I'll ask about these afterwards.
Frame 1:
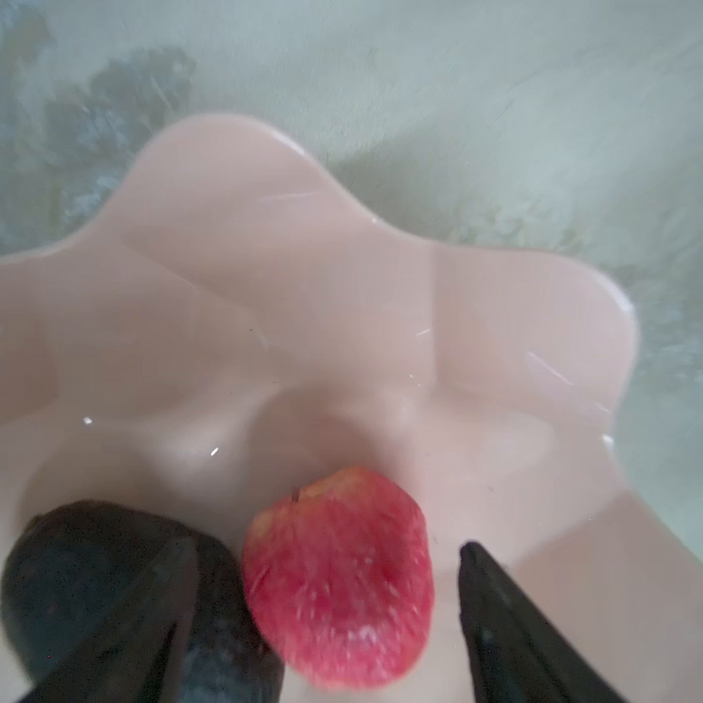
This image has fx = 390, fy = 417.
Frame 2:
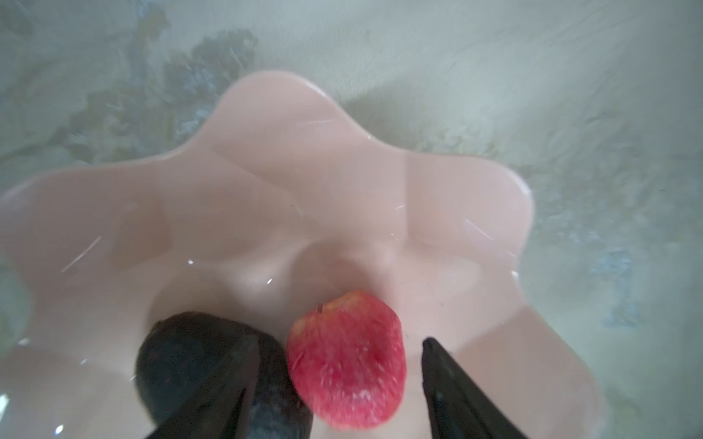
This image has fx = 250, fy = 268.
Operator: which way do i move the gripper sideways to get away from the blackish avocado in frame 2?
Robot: Right
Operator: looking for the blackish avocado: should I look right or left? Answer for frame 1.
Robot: Left
